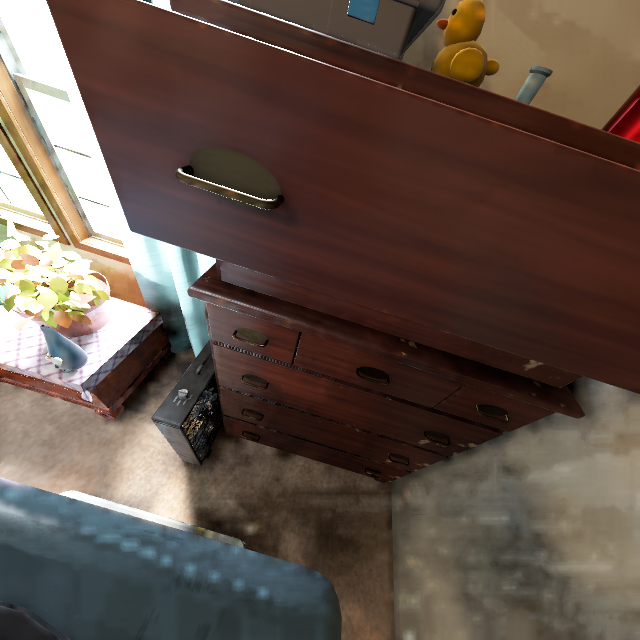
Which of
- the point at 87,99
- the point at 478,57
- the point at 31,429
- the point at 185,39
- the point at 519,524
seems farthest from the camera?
the point at 31,429

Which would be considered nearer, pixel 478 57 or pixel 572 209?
pixel 572 209

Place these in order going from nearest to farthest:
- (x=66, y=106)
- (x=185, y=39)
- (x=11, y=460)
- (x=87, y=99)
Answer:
(x=185, y=39), (x=87, y=99), (x=11, y=460), (x=66, y=106)

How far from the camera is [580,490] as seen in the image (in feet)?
1.65

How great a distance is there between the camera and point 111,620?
0.06 metres

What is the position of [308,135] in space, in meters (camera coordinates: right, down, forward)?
(-0.008, -0.132, 0.164)

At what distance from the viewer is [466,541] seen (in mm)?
726

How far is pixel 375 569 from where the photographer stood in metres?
1.01

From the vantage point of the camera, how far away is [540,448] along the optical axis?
0.60m

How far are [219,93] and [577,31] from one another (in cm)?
84.7

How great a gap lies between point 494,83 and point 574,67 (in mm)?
159

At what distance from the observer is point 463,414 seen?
0.62m

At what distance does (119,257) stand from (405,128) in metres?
1.52

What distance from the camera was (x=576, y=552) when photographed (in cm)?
48.0

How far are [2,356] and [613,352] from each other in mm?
1635

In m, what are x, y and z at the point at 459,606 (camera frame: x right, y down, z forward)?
(0.417, 0.856, 0.684)

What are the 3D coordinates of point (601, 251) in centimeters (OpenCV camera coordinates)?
(21.8, -5.3, 17.7)

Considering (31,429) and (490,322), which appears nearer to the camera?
(490,322)

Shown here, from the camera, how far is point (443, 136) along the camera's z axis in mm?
151

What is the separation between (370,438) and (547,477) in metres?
0.47

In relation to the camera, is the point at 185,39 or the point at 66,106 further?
the point at 66,106

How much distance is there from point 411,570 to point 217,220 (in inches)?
54.28

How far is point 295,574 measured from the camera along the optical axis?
0.07 meters
